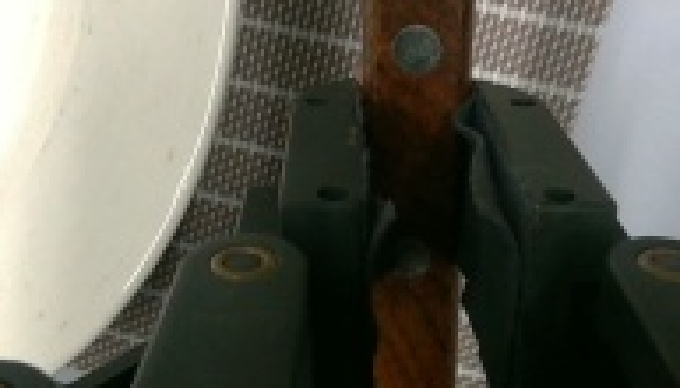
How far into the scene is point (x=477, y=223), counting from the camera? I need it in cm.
About 9.0 cm.
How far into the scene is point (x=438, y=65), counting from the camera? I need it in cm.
About 10.2 cm.
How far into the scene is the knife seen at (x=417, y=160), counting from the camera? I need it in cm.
About 10.5 cm.
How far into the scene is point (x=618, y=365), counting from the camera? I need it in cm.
About 7.5 cm.
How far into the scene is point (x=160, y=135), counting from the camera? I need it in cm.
About 13.1 cm.
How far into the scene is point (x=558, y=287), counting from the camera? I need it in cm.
About 7.9 cm.
